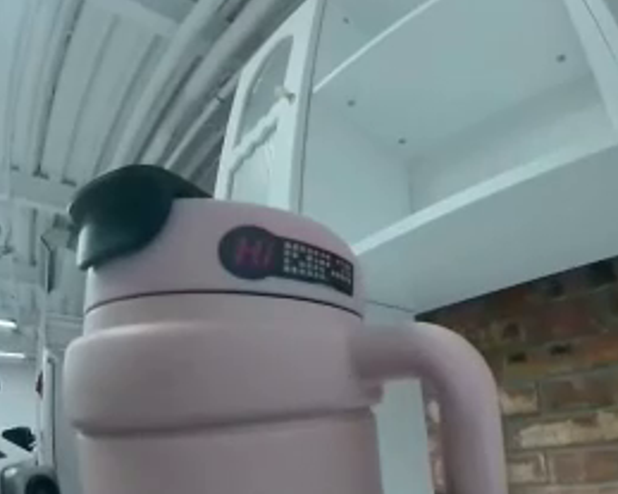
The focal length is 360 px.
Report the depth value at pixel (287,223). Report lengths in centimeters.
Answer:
11.3 cm
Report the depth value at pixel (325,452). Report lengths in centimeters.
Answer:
9.3 cm
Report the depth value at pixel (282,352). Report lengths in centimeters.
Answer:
9.5 cm
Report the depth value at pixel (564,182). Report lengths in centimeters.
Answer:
24.3 cm
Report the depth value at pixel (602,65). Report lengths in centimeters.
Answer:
21.4 cm
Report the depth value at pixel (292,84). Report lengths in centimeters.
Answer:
62.8 cm
